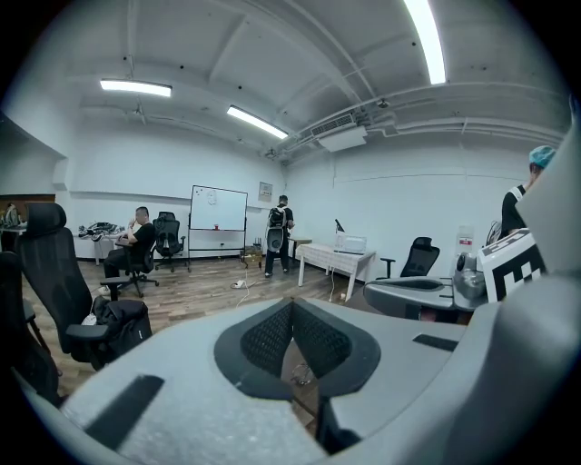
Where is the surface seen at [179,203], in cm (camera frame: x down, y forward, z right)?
(-59.1, 254.7, -248.3)

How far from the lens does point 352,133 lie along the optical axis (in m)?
2.093

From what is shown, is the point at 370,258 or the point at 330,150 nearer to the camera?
the point at 370,258

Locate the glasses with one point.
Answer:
(300, 371)

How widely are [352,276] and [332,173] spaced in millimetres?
2471

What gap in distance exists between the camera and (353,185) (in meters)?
2.731

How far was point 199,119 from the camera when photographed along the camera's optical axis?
6.939ft

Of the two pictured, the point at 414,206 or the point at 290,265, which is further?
the point at 290,265

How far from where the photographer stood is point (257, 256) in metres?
3.667

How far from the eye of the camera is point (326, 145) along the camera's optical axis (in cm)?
268.4

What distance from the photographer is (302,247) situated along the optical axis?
230.7 cm

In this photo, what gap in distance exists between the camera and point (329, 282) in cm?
259.8

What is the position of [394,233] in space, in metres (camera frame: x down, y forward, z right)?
(0.064, 2.114, 1.859)

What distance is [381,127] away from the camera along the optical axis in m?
1.770

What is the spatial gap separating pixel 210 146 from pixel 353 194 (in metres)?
3.545

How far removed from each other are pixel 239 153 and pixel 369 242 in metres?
3.812

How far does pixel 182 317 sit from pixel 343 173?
3753 mm

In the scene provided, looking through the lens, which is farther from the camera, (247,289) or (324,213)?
(324,213)
